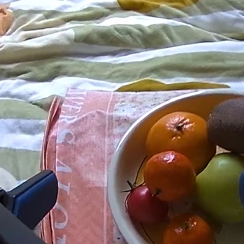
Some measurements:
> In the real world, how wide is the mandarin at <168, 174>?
Close to 38 millimeters.
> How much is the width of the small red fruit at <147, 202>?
About 34 millimeters, judging by the image.
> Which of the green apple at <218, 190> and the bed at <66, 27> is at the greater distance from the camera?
The bed is the more distant one.
